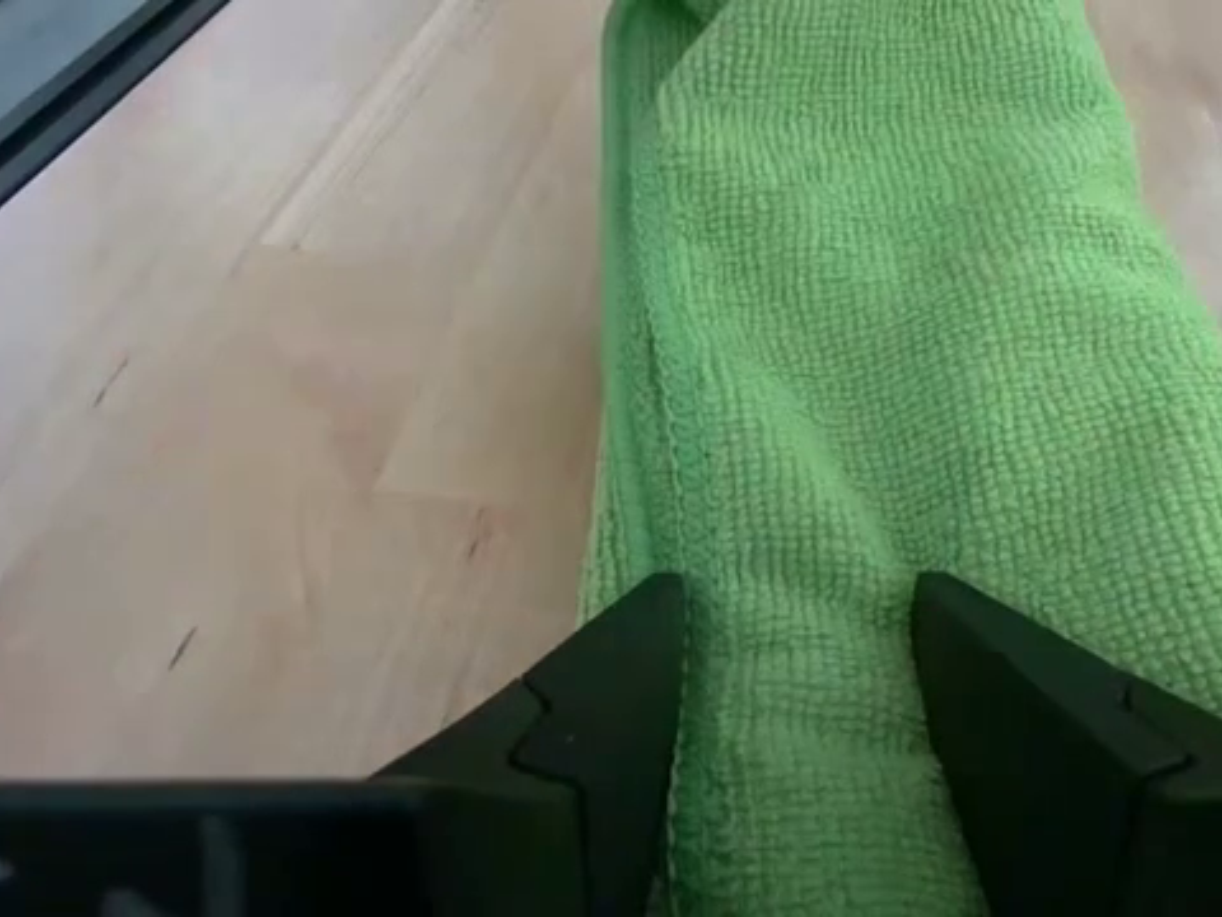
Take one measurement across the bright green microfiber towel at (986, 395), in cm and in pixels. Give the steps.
Real size ≈ 9.4 cm
Opposite edges: (596, 518), (1214, 325)
Size in the image = √((1214 - 596)² + (518 - 325)²) = 647 px
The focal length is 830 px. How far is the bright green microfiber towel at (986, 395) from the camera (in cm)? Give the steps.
Distance from the camera = focal length · real size / size in the image = 830 · 9.4 / 647 = 12.1 cm
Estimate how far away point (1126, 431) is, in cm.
11.0
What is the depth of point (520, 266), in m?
0.153
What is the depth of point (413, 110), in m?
0.182
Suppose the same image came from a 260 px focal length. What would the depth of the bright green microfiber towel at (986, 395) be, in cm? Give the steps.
Distance from the camera = focal length · real size / size in the image = 260 · 9.4 / 647 = 3.8 cm
